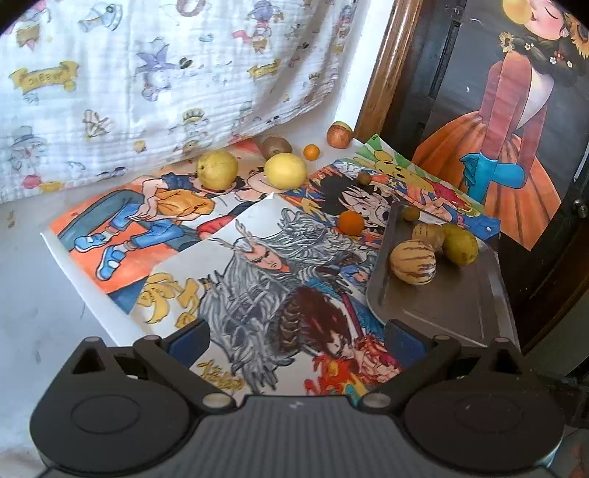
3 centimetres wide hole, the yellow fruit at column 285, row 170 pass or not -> No
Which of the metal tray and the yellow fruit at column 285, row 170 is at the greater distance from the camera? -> yellow fruit
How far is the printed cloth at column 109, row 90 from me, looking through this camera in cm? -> 18.2
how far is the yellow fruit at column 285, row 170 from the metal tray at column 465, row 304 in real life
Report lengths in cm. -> 29.5
